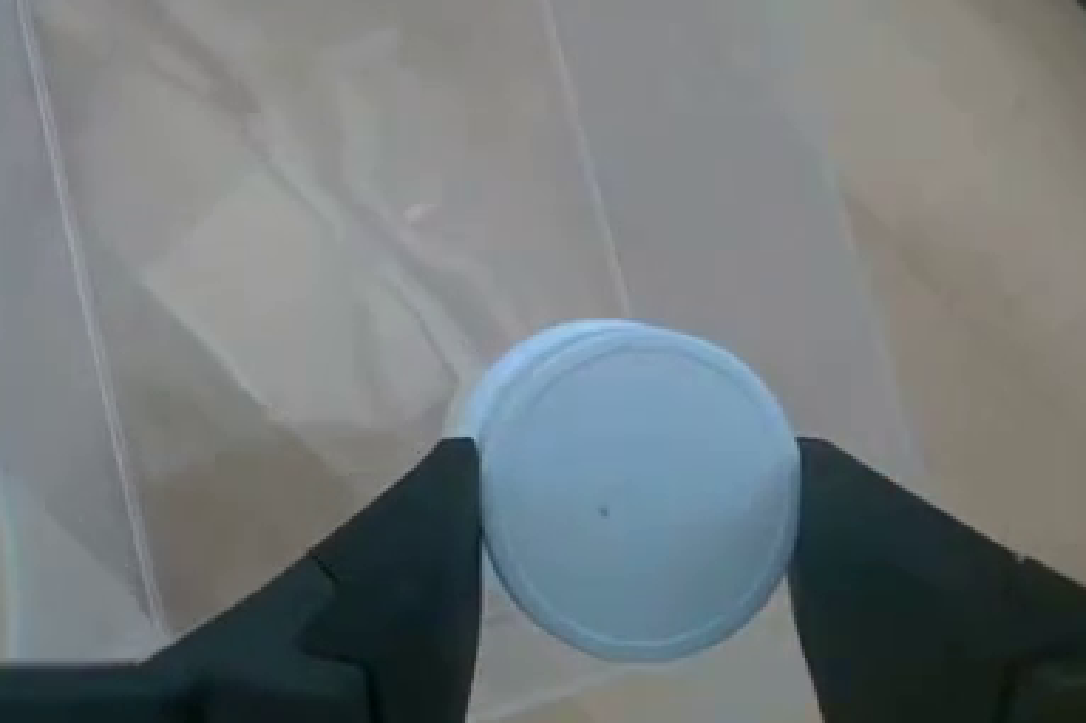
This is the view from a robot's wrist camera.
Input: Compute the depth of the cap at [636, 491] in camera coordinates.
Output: That's 10 cm.
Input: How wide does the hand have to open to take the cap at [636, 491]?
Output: Just about 3 cm.
